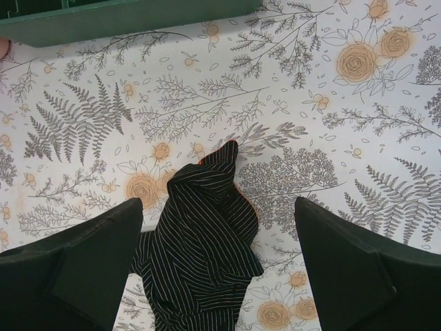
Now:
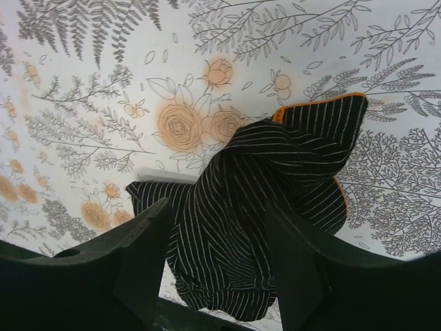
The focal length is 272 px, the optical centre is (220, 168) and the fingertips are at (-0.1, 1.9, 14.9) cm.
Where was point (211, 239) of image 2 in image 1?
[175, 259]
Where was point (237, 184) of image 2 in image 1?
[181, 201]
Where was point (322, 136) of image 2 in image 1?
[219, 163]
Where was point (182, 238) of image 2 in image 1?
[155, 265]
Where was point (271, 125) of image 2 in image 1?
[193, 165]
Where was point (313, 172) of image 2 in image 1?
[218, 180]
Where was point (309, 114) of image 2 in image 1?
[213, 157]
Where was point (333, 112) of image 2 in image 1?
[222, 151]
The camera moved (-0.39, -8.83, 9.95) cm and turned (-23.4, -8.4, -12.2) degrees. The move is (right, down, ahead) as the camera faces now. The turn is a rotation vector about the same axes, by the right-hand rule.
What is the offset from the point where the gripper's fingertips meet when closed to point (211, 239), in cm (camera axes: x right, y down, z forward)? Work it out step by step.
Same point in image 1: (175, 259)
Lens distortion: small
Without the rotation = (175, 259) rotated by (23.4, 8.4, 12.2) degrees = (211, 138)
Disparity in y = 138 − 239 = -101 px
Pixels from centre = 138 − 168 = -30 px
Depth = (focal length × move down − pixels from centre × move ahead) ÷ disparity = (272 × (-8.83) − (-30) × 9.95) ÷ (-101) = (-2401.76 − (-298.5)) ÷ (-101) = -2103.26 ÷ (-101) = 20.8 cm
Right of the camera = (x − centre x) × depth ÷ focal length = (211 − 220) × 20.8 ÷ 272 = -0.7 cm
Down from the camera = (y − centre y) × depth ÷ focal length = (239 − 168) × 20.8 ÷ 272 = 5.4 cm
From the fingertips = (right, down, depth) − fingertips = (-0.7, 5.4, 20.8) − (-0.1, 1.9, 14.9) = (-0.6, 3.5, 5.9) cm
Between the fingers? no
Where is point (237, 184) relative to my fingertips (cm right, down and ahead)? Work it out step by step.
Same point in image 1: (181, 201)
Lens distortion: small
Without the rotation = (181, 201) rotated by (23.4, 8.4, 12.2) degrees = (227, 83)
Disparity in y = 83 − 184 = -101 px
Pixels from centre = 83 − 168 = -85 px
Depth = (focal length × move down − pixels from centre × move ahead) ÷ disparity = (272 × (-8.83) − (-85) × 9.95) ÷ (-101) = (-2401.76 − (-845.75)) ÷ (-101) = -1556.01 ÷ (-101) = 15.4 cm
Right of the camera = (x − centre x) × depth ÷ focal length = (237 − 220) × 15.4 ÷ 272 = 1.0 cm
Down from the camera = (y − centre y) × depth ÷ focal length = (184 − 168) × 15.4 ÷ 272 = 0.9 cm
From the fingertips = (right, down, depth) − fingertips = (1.0, 0.9, 15.4) − (-0.1, 1.9, 14.9) = (1.1, -1.0, 0.5) cm
Between the fingers? maybe
